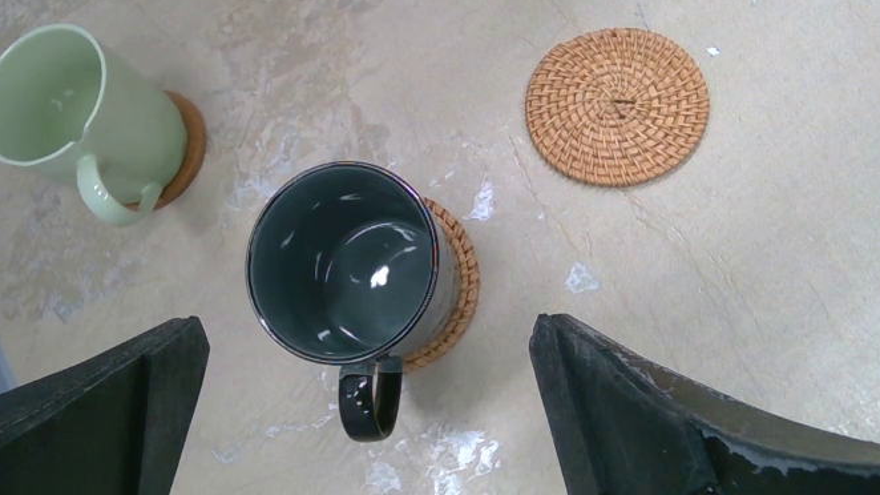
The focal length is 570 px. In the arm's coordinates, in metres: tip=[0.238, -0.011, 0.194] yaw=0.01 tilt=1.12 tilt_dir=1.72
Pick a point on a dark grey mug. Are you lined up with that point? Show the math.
Dark grey mug: pixel (351, 258)
Going straight down, the gripper lands at: (475, 364)
Offset right in the image ~ -0.068 m
Offset up in the image ~ 0.060 m
Image right, in the arm's axes = (cos(yaw), sin(yaw)) = (cos(0.01), sin(0.01)) = (1.000, 0.010)
Image up, in the arm's axes = (-sin(yaw), cos(yaw)) = (-0.010, 1.000)
Move = offset right * image right + offset up * image up = -0.068 * (1.000, 0.010) + 0.060 * (-0.010, 1.000) = (-0.069, 0.059) m
New position = tip + move = (0.238, -0.011) + (-0.069, 0.059) = (0.169, 0.048) m
Length of the move = sqrt((-0.069)**2 + 0.059**2) = 0.091 m
Lined up (within 0.02 m)? 0.091 >= 0.02, so no
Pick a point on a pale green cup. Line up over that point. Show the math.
Pale green cup: pixel (49, 89)
Going straight down, the gripper lands at: (475, 364)
Offset right in the image ~ -0.250 m
Offset up in the image ~ 0.166 m
Image right, in the arm's axes = (cos(yaw), sin(yaw)) = (cos(0.01), sin(0.01)) = (1.000, 0.010)
Image up, in the arm's axes = (-sin(yaw), cos(yaw)) = (-0.010, 1.000)
Move = offset right * image right + offset up * image up = -0.250 * (1.000, 0.010) + 0.166 * (-0.010, 1.000) = (-0.252, 0.164) m
New position = tip + move = (0.238, -0.011) + (-0.252, 0.164) = (-0.014, 0.153) m
Length of the move = sqrt((-0.252)**2 + 0.164**2) = 0.301 m
Already lined up (within 0.02 m)? 0.301 >= 0.02, so no
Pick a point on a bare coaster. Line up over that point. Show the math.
Bare coaster: pixel (617, 96)
Going straight down, the gripper lands at: (475, 364)
Offset right in the image ~ 0.087 m
Offset up in the image ~ 0.148 m
Image right, in the arm's axes = (cos(yaw), sin(yaw)) = (cos(0.01), sin(0.01)) = (1.000, 0.010)
Image up, in the arm's axes = (-sin(yaw), cos(yaw)) = (-0.010, 1.000)
Move = offset right * image right + offset up * image up = 0.087 * (1.000, 0.010) + 0.148 * (-0.010, 1.000) = (0.086, 0.149) m
New position = tip + move = (0.238, -0.011) + (0.086, 0.149) = (0.324, 0.138) m
Length of the move = sqrt(0.086**2 + 0.149**2) = 0.172 m
Already lined up (within 0.02 m)? 0.172 >= 0.02, so no
